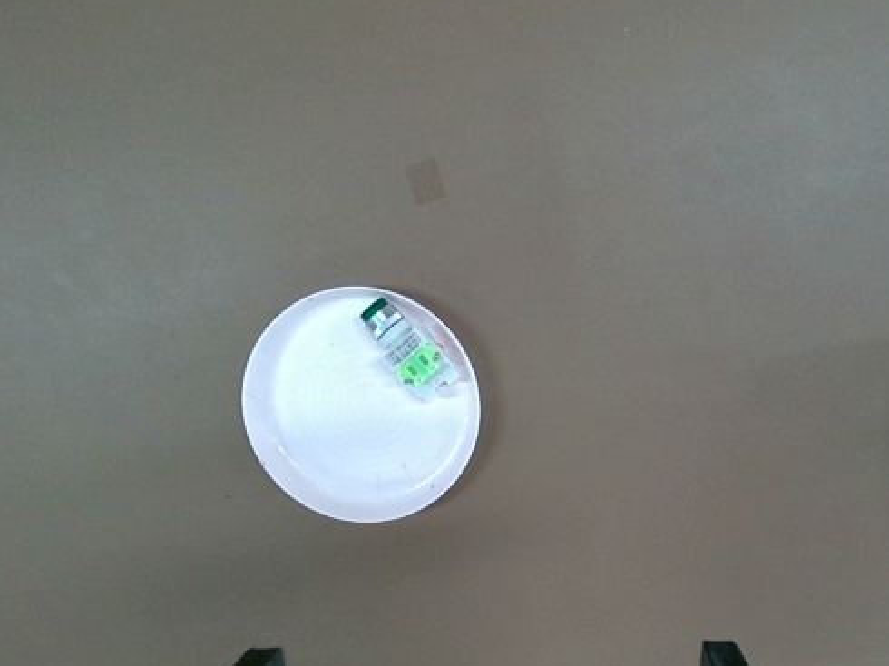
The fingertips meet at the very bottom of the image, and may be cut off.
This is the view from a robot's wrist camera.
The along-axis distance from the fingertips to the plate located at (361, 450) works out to three hundred ninety-six millimetres.
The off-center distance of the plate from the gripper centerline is one hundred thirty-five millimetres left.
